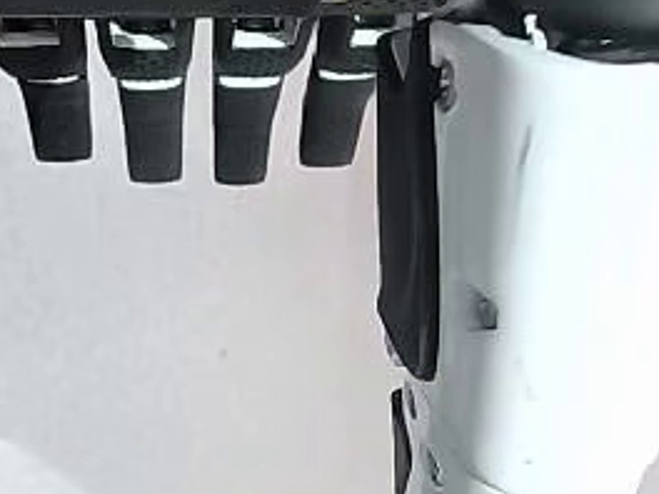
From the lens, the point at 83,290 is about 67.3 cm away.
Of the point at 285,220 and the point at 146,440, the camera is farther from the point at 285,220.
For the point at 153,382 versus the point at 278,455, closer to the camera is the point at 153,382.
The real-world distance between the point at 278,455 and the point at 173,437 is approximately 15.6 cm.
